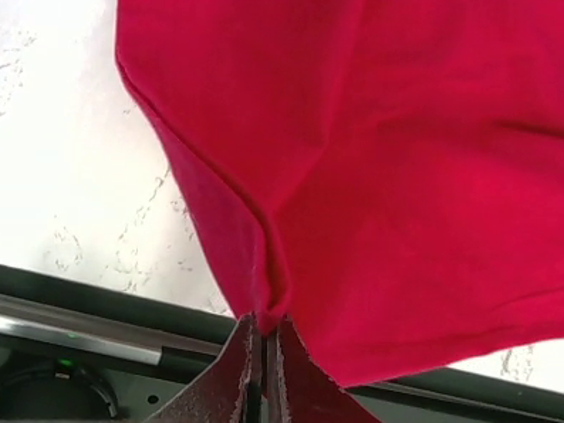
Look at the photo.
1. Find the real distance, not the image one, between the cloth located at column 434, row 125 and the surface at column 93, row 53.
Around 16.2 cm
2. Find the real distance, not the image one, between the surface at column 166, row 114 and the surface at column 118, row 68.
Around 2.7 cm
3. Find the real distance, not the image one, between the surface at column 357, row 415 and the surface at column 226, row 119.
Around 19.0 cm
4. Find the real distance, not the image one, between the surface at column 228, row 136 and the surface at column 316, row 308.
Around 9.9 cm
5. Tell me whether the surface at column 228, row 136 is closer to the camera than the surface at column 357, row 415.
No
6. What depth would a depth sensor at the camera report for the cloth located at column 434, row 125?
Around 27.9 cm
